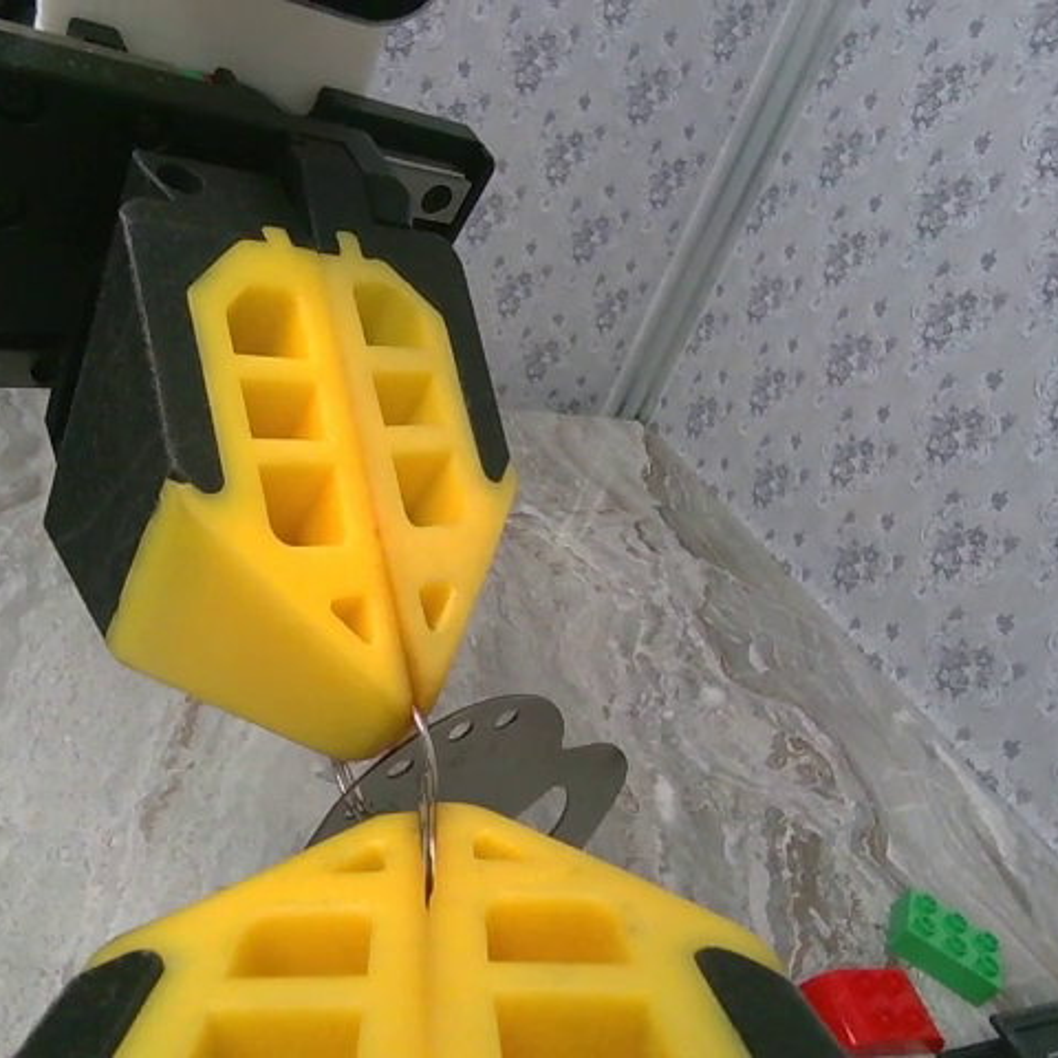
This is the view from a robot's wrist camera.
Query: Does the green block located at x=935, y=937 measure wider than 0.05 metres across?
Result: no
